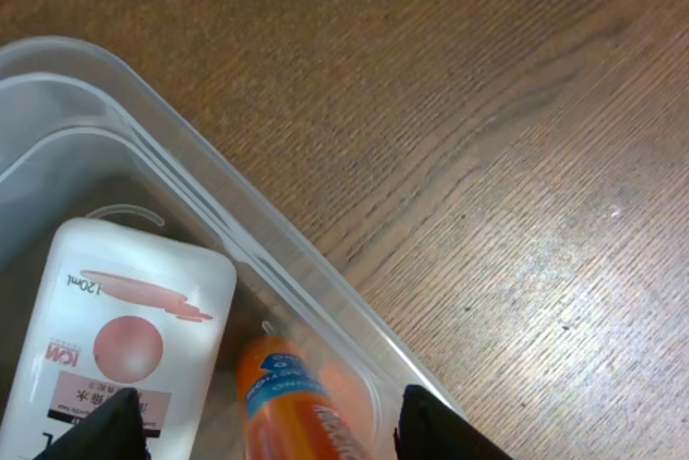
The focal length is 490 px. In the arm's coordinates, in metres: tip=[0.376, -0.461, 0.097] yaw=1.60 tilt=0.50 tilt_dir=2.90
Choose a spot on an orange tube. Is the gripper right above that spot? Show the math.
Orange tube: at (298, 432)
Going straight down, the gripper lands at: (236, 330)
Gap right in the picture ≈ 0.008 m
Gap up in the picture ≈ -0.008 m
Picture right, in the arm's axes = (cos(yaw), sin(yaw)) = (cos(1.60), sin(1.60)) = (-0.029, 1.000)
Picture up, in the arm's axes = (-sin(yaw), cos(yaw)) = (-1.000, -0.029)
Move = gap right × picture right + gap up × picture up = 0.008 × (-0.029, 1.000) + (-0.008) × (-1.000, -0.029) = (0.008, 0.008) m
New position = tip + move = (0.376, -0.461) + (0.008, 0.008) = (0.384, -0.453) m
Length of the move = √(0.008² + 0.008²) = 0.011 m
Lined up (within 0.02 m)? 0.011 < 0.02, so yes
